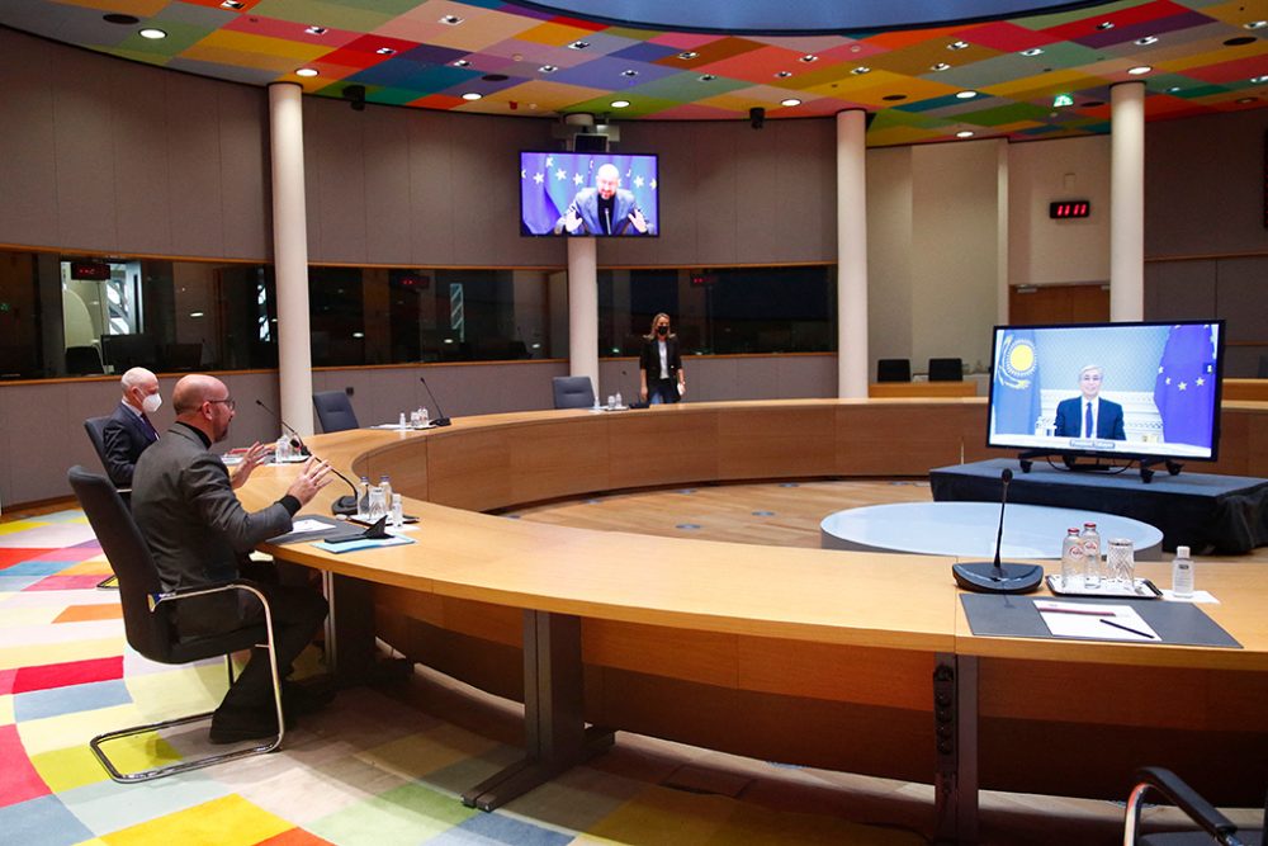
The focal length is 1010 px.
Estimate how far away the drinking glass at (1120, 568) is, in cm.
261.7
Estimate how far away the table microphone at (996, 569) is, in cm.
262.8
